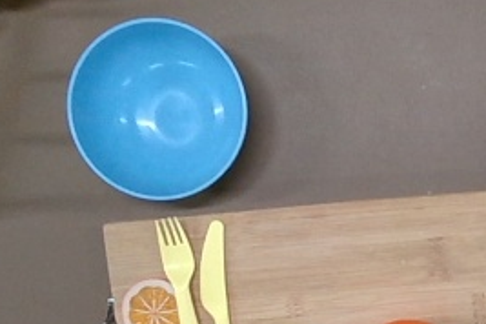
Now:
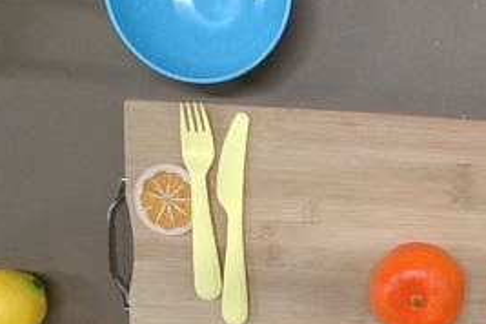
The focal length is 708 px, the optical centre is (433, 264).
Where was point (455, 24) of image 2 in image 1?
[407, 107]
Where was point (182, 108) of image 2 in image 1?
[158, 224]
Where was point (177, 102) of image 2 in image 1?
[153, 220]
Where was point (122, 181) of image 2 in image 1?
[110, 301]
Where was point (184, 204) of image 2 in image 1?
[172, 316]
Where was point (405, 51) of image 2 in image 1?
[363, 140]
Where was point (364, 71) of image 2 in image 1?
[328, 164]
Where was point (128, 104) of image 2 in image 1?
[106, 228]
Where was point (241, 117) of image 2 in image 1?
[215, 224]
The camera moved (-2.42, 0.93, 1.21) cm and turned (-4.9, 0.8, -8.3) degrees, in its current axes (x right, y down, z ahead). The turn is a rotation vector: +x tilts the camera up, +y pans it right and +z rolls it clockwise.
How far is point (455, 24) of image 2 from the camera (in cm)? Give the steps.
Same point in image 1: (407, 107)
Lens distortion: small
Without the rotation = (407, 107) rotated by (4.9, -0.8, 8.3) degrees = (424, 39)
Disparity in x = 424 - 455 = -31 px
Pixels from centre = 424 - 433 = -9 px
Depth = (focal length * move right - pixels from centre * move ahead) / disparity = (708 * (-2.42) - (-9) * 1.21) / (-31) = (-1713.36 - (-10.89)) / (-31) = -1702.47 / (-31) = 54.9 cm
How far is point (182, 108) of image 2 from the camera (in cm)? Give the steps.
Same point in image 1: (158, 224)
Lens distortion: small
Without the rotation = (158, 224) rotated by (4.9, -0.8, 8.3) degrees = (157, 122)
Disparity in x = 157 - 182 = -25 px
Pixels from centre = 157 - 433 = -276 px
Depth = (focal length * move right - pixels from centre * move ahead) / disparity = (708 * (-2.42) - (-276) * 1.21) / (-25) = (-1713.36 - (-333.96)) / (-25) = -1379.4 / (-25) = 55.2 cm
